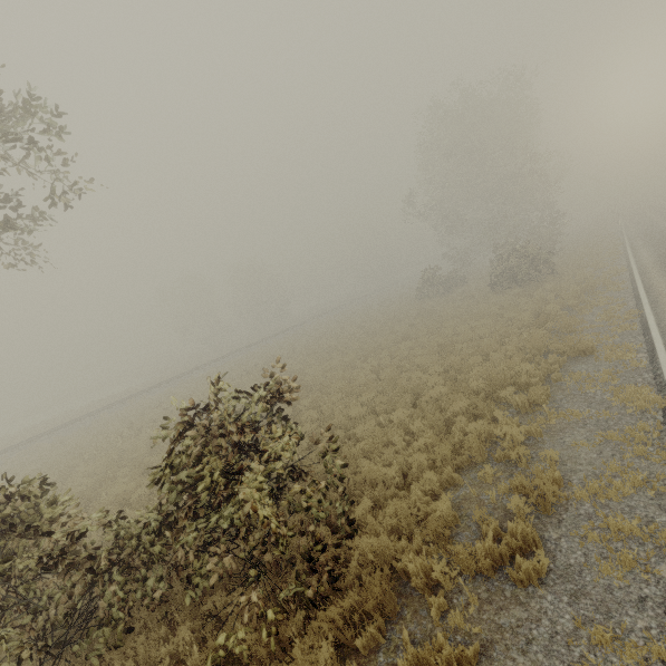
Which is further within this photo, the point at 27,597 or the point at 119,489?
the point at 119,489

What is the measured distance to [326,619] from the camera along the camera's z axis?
478 cm

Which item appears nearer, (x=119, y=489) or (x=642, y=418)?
(x=642, y=418)

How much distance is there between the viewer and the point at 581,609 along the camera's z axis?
4150mm

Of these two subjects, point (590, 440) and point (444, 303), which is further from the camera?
point (444, 303)

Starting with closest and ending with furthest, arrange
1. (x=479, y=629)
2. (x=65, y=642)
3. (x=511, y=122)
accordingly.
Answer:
(x=479, y=629) < (x=65, y=642) < (x=511, y=122)

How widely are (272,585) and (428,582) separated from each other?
96.9 inches

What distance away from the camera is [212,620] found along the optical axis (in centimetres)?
595

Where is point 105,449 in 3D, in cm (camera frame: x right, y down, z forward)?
(-1204, 617, 1907)

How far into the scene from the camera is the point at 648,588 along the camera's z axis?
412cm

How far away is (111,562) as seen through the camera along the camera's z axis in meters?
5.83

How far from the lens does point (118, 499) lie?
11.4 meters

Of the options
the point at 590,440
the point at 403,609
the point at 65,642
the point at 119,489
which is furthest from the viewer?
the point at 119,489

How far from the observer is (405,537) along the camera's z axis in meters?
6.14

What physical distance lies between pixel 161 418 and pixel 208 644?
714 inches

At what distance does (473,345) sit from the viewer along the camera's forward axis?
1504 centimetres

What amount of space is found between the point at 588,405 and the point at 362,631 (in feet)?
22.7

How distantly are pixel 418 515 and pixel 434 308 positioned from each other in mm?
20938

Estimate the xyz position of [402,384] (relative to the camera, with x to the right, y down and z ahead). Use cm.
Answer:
(269, 201, 1377)
